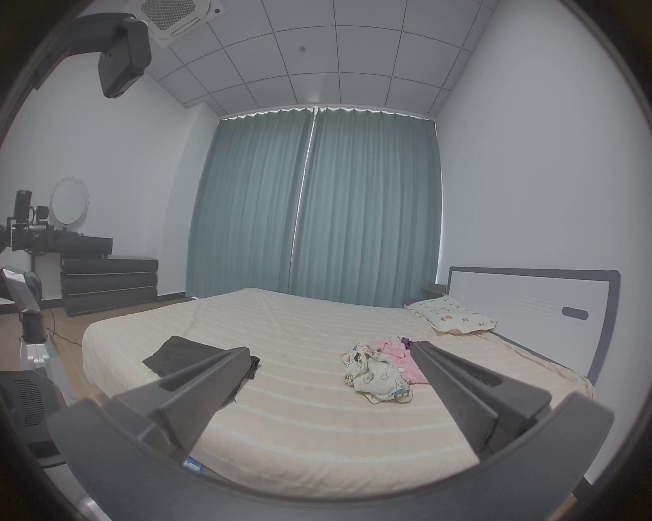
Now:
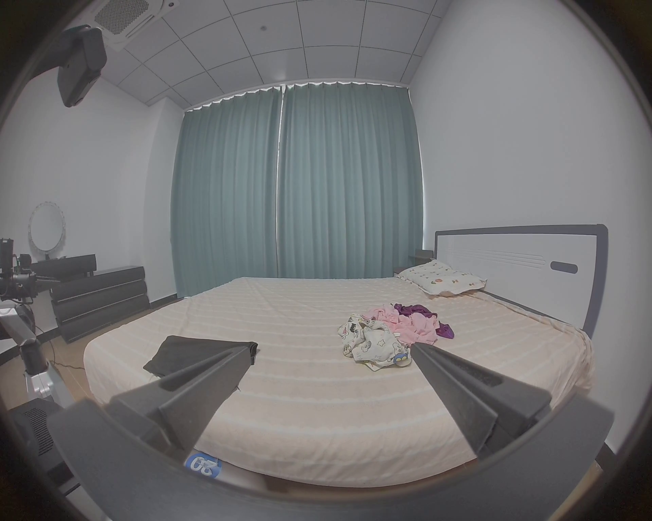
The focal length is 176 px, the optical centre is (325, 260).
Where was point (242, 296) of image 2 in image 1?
[250, 307]
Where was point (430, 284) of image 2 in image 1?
[440, 320]
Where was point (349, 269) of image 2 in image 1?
[360, 295]
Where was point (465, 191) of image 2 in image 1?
[483, 229]
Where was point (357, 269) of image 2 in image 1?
[368, 296]
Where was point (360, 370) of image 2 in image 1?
[359, 401]
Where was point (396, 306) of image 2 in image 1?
[403, 340]
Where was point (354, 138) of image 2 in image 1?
[378, 166]
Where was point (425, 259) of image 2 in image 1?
[437, 293]
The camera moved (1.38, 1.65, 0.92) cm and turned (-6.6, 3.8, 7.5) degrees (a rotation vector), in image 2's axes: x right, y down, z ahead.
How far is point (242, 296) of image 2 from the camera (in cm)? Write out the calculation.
In image 1: (250, 307)
Lens distortion: small
Corrected for the turn = (250, 307) rotated by (6.6, -3.8, -7.5) degrees = (244, 297)
Shift in x = 244 - 242 = 2 px, too small to triangulate
Estimated depth ≈ 108.1 cm
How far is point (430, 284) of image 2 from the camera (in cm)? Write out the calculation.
In image 1: (440, 320)
Lens distortion: too large to triangulate
Estimated depth ≈ 105.5 cm
